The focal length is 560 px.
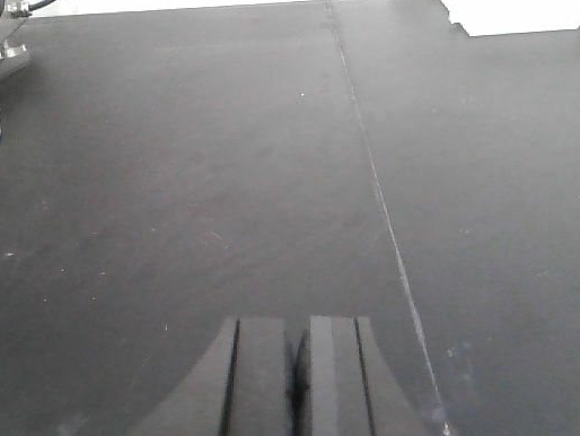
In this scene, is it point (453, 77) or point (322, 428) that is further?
point (453, 77)

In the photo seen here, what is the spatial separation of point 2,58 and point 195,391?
27.52 inches

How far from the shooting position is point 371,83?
0.562 m

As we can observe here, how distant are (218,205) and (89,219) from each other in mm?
90

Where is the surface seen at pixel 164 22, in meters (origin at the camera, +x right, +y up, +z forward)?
(-0.168, 0.262, 0.750)

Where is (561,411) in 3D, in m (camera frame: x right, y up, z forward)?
(0.123, -0.087, 0.252)

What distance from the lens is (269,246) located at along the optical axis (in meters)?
0.361

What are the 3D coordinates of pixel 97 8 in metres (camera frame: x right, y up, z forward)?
(-0.271, 0.295, 0.794)

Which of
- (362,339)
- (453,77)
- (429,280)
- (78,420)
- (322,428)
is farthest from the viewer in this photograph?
(453,77)

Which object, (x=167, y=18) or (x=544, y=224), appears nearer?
(x=544, y=224)

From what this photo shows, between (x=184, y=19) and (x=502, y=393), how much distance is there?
0.652 m

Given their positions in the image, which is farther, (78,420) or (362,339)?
(78,420)

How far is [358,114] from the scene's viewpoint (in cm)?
50.7

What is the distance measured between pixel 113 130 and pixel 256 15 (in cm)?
33.3

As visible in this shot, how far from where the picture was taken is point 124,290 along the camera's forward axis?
334 millimetres

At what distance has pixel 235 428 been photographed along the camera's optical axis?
0.083 metres

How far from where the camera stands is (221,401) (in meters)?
0.086

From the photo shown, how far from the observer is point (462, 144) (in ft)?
1.473

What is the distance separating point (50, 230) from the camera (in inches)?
15.23

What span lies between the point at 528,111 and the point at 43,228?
40.3 cm

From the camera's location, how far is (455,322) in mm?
298

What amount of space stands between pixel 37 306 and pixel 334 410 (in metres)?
0.286

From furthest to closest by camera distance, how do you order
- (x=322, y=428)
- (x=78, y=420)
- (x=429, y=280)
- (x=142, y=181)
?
(x=142, y=181) → (x=429, y=280) → (x=78, y=420) → (x=322, y=428)
